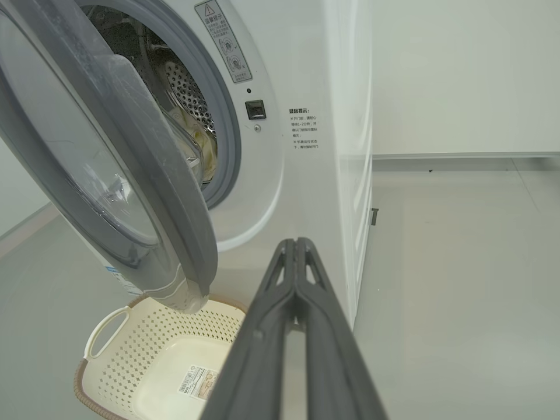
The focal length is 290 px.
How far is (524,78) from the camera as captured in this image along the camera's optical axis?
74.1 centimetres

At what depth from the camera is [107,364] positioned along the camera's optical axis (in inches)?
21.23

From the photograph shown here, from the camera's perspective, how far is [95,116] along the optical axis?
0.18 metres

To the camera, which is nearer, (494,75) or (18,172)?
(494,75)

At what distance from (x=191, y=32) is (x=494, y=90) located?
0.86 metres

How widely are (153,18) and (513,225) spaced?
0.89m

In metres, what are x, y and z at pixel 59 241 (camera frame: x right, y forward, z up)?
(-0.841, 1.138, -0.121)

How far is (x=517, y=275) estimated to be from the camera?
2.012 ft

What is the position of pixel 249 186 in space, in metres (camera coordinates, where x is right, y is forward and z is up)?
(-0.043, 0.418, 0.033)

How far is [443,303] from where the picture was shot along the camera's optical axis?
1.964 ft

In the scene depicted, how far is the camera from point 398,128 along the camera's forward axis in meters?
0.91

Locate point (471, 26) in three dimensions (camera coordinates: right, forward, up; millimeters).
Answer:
(494, 703, 475)

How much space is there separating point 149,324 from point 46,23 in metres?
0.59

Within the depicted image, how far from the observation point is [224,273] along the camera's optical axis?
0.56m

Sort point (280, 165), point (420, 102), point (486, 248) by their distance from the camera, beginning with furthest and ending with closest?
point (420, 102) > point (486, 248) > point (280, 165)

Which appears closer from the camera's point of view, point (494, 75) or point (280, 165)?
point (280, 165)

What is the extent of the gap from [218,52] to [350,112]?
174 mm

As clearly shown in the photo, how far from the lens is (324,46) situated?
25.8 cm

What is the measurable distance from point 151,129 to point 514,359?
2.175ft

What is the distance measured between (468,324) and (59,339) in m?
0.96

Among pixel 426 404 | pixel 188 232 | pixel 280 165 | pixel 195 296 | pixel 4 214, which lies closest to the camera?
pixel 188 232

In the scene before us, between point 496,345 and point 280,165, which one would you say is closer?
point 280,165

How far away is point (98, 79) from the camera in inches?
6.90
